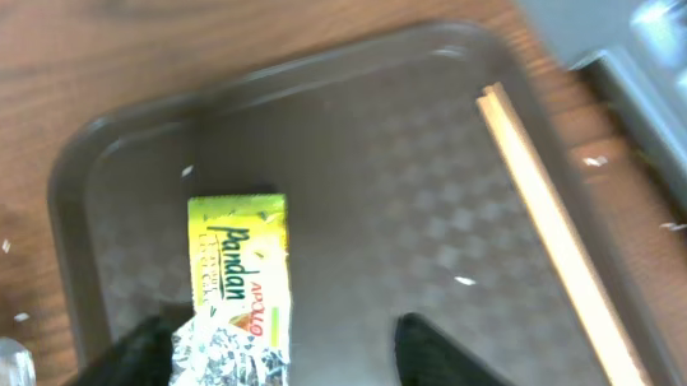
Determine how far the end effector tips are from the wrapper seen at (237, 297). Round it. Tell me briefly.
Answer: I'd put it at 0.13 m.
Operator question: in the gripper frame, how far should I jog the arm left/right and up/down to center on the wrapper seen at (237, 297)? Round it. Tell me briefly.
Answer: Shift 0.02 m left and 0.07 m down.
